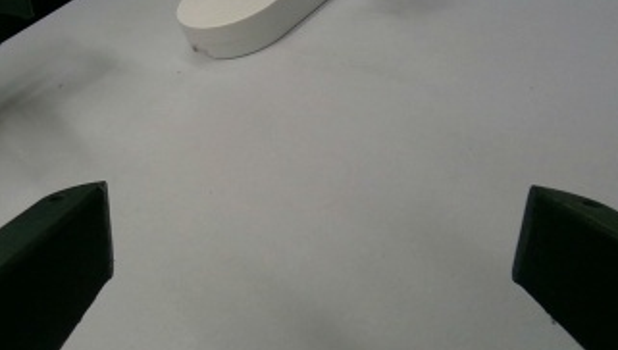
(1) Compare the depth of the spot at pixel <528, 50> and the spot at pixel <162, 99>; which is closer to the camera?
Solution: The spot at pixel <528, 50>.
(2) Is the spot at pixel <528, 320> more distant from the camera than 14 inches? Answer yes or no.
Solution: No
(3) Is the spot at pixel <399, 137> less than 20 inches out from the lens? Answer yes or no.
Solution: Yes
(4) Looking at this photo, would you say the spot at pixel <374, 343> is nearer to the camera than the spot at pixel <162, 33>? Answer yes or no.
Solution: Yes
(5) what depth is the spot at pixel <364, 202> at
Solution: 8 inches from the camera.
